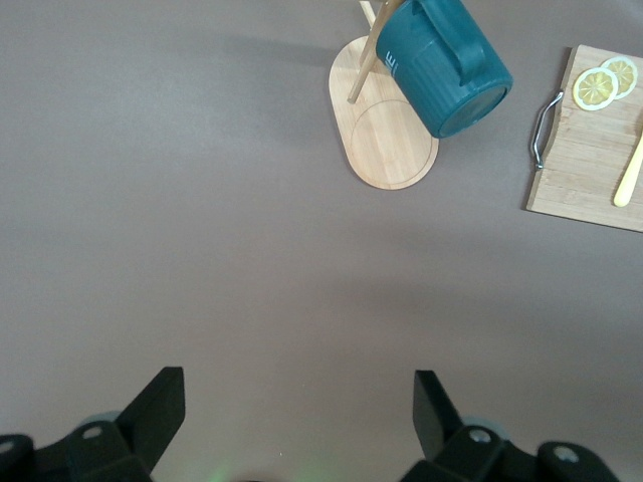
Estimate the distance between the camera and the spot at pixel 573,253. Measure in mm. About 620 millimetres
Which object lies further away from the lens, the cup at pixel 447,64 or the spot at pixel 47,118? The spot at pixel 47,118
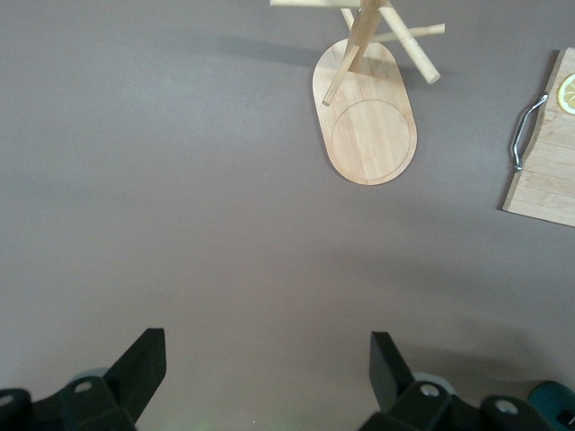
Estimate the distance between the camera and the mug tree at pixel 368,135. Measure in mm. About 532 millimetres
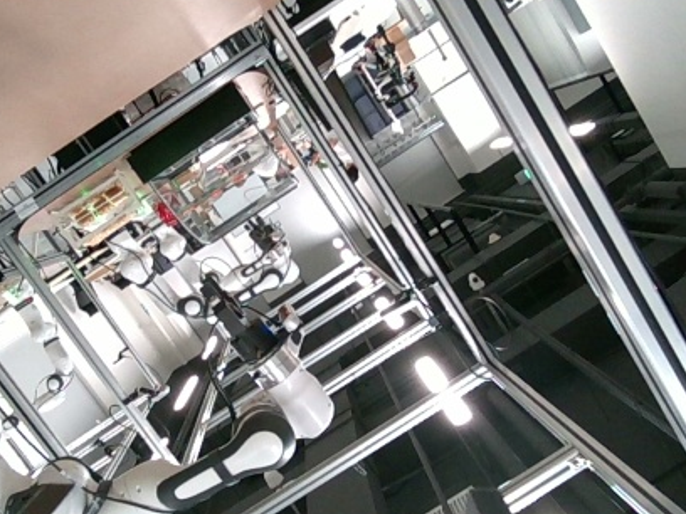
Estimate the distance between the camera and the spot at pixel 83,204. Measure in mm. About 2535 millimetres
